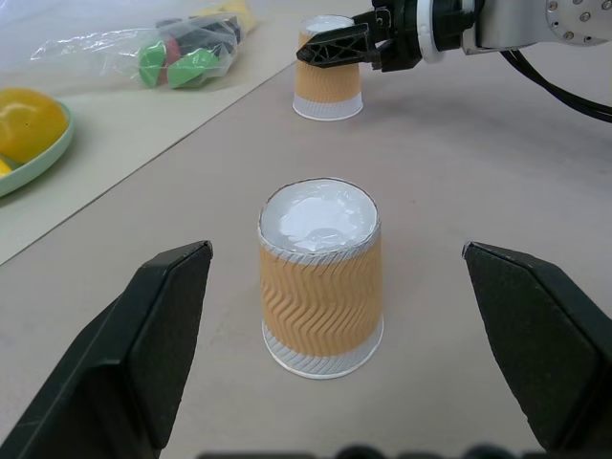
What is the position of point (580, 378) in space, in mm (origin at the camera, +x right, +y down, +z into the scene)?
(45, 24, 62)

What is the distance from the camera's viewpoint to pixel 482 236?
258 millimetres

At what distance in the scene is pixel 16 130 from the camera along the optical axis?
325mm

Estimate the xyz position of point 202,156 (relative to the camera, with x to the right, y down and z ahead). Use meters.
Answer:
(-0.097, -0.070, 0.349)

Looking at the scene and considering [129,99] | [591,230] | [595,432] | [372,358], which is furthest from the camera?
[129,99]

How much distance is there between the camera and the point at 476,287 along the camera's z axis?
0.316 ft

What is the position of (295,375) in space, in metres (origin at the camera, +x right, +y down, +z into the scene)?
(-0.006, 0.074, 0.195)

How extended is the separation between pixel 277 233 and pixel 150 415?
0.305 feet

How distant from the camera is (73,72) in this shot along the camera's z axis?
1.480 feet

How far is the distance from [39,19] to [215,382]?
0.593 m

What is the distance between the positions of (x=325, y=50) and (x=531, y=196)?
0.208m

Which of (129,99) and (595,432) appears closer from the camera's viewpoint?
(595,432)

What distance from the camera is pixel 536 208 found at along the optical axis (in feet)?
0.902

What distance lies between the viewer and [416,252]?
0.817 feet

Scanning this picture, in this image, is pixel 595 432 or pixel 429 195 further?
pixel 429 195

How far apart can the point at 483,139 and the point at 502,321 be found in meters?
0.303

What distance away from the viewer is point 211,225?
0.922 feet

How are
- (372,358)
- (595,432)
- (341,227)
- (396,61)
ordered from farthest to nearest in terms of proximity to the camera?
(396,61), (372,358), (341,227), (595,432)

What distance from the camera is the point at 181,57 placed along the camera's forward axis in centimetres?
45.1

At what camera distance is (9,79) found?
0.450 metres

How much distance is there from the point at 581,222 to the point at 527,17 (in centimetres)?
15.0

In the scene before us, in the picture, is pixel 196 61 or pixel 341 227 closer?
pixel 341 227

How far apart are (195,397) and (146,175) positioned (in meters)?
0.213
